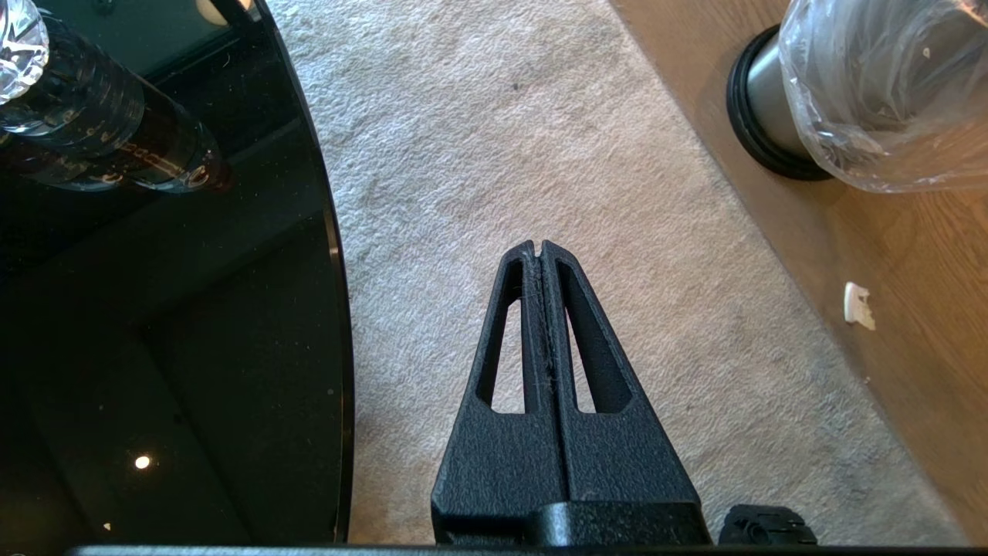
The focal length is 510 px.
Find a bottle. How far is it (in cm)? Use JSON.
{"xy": [80, 106], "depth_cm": 24.0}
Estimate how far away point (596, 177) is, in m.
0.696
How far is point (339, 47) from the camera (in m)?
0.706
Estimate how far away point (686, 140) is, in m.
0.704
